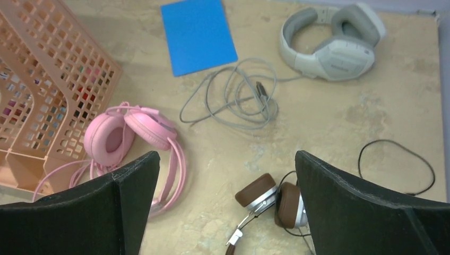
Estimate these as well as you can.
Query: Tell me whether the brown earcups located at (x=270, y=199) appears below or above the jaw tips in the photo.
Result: below
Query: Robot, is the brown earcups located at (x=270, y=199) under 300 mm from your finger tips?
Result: yes
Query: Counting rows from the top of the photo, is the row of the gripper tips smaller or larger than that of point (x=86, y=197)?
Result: smaller
